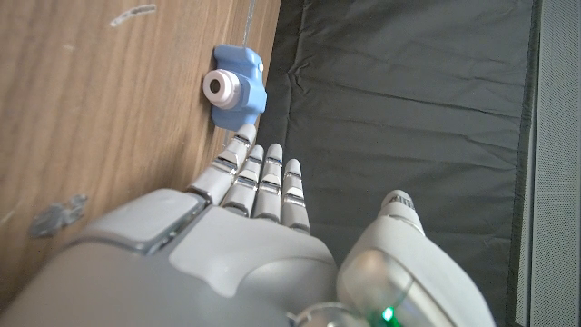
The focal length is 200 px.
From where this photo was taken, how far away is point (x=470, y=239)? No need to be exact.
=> It's roughly 69 cm from the lens.
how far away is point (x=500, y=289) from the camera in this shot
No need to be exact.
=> Roughly 69 cm.
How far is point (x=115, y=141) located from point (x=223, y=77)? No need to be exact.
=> They're about 13 cm apart.
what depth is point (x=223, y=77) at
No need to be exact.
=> 22 cm, roughly.
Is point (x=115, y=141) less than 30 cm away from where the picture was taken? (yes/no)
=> yes
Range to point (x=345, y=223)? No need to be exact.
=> 69 cm, roughly.
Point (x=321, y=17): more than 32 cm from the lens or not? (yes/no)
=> yes
